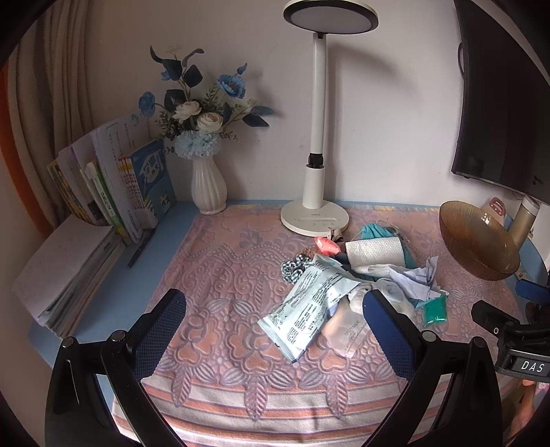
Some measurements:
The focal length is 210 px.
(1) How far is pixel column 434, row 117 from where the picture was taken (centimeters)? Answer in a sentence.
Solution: From the viewpoint of this photo, pixel column 434, row 117 is 38.0 cm away.
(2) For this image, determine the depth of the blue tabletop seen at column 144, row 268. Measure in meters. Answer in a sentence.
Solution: Looking through the camera, the blue tabletop seen at column 144, row 268 is about 0.384 m away.
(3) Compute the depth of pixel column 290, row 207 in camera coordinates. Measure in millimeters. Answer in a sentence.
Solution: In camera coordinates, pixel column 290, row 207 has a depth of 500 mm.
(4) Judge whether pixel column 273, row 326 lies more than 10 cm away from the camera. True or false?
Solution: True
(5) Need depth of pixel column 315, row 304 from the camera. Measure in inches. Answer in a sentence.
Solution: Pixel column 315, row 304 appears at a camera distance of 9.3 in.
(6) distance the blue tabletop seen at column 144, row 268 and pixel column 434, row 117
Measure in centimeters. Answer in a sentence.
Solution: The straight-line distance between the blue tabletop seen at column 144, row 268 and pixel column 434, row 117 is 80.0 cm.
